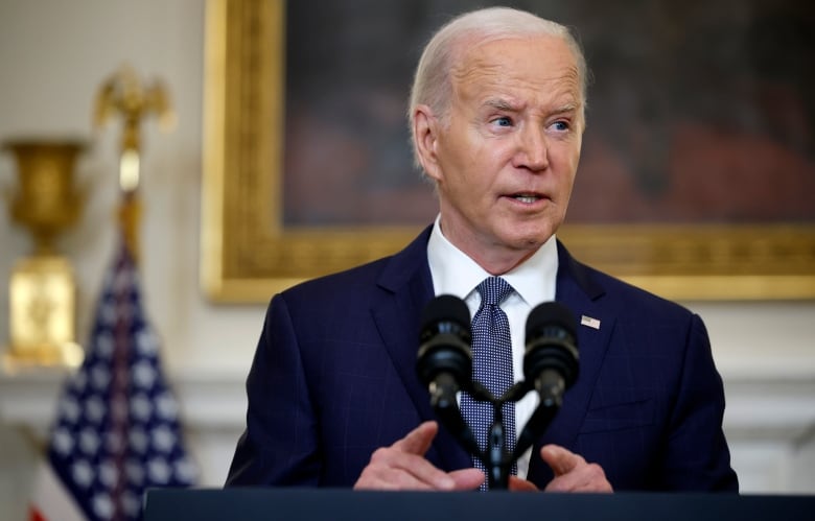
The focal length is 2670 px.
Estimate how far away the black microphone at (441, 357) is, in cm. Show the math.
Edges: (444, 295), (444, 400)
Physical size parallel to the image plane ≈ 15.2 cm
Apparent size = 400 − 295 = 105 px
Depth = focal length × physical size / apparent size = 2670 × 15.2 / 105 = 386.5 cm
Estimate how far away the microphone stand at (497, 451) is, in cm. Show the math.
Edges: (429, 386), (565, 386)
Physical size parallel to the image plane ≈ 19.9 cm
Apparent size = 565 − 429 = 136 px
Depth = focal length × physical size / apparent size = 2670 × 19.9 / 136 = 390.7 cm
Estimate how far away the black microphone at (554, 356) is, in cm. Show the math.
Edges: (551, 301), (551, 397)
Physical size parallel to the image plane ≈ 13.7 cm
Apparent size = 397 − 301 = 96 px
Depth = focal length × physical size / apparent size = 2670 × 13.7 / 96 = 381.0 cm
